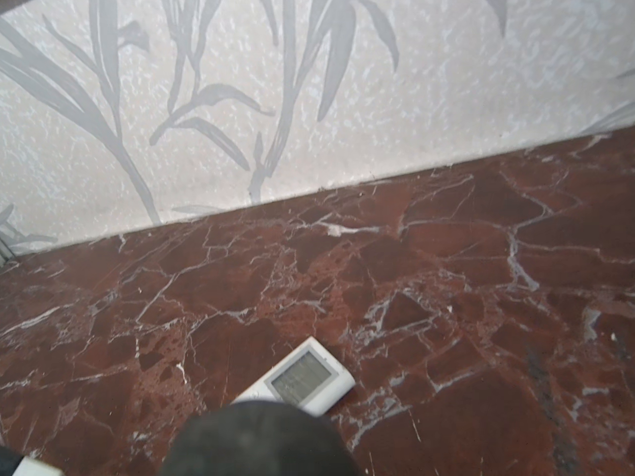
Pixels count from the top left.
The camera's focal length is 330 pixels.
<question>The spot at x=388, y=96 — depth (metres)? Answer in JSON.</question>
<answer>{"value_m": 0.504}</answer>
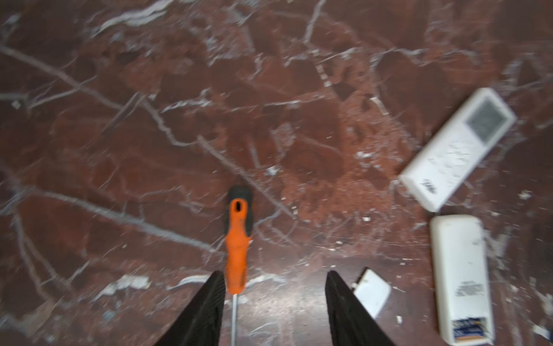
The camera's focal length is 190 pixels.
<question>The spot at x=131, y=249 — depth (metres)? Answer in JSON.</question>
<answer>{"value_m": 0.206}</answer>
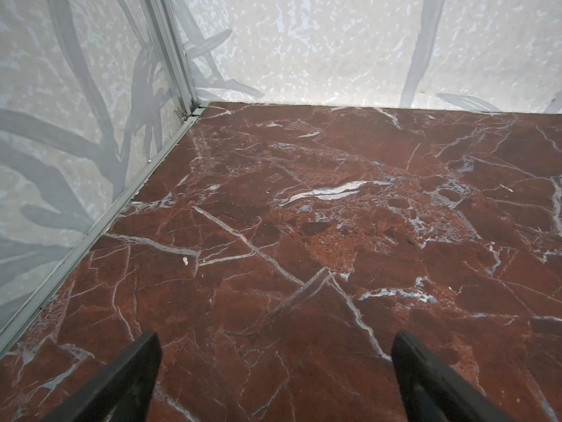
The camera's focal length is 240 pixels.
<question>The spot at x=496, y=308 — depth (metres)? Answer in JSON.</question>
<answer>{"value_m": 0.173}</answer>
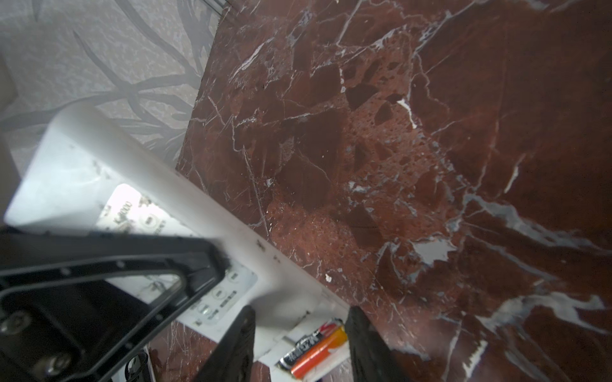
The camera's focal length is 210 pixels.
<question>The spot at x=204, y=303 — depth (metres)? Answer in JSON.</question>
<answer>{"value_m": 0.094}</answer>
